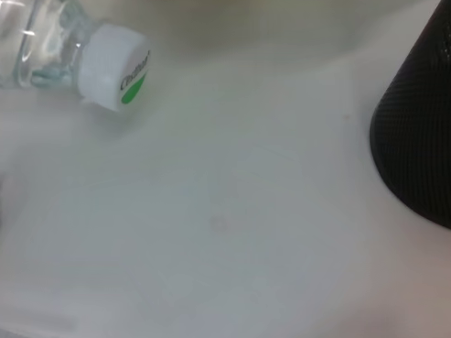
In the real world, how wide is the white cap? No need to be exact. Write numbers in words.
Answer:
Three centimetres.
How far away does the white cap sit from the point where this was shot? No need to be exact. Write numbers in words.
Answer:
Twenty-one centimetres.
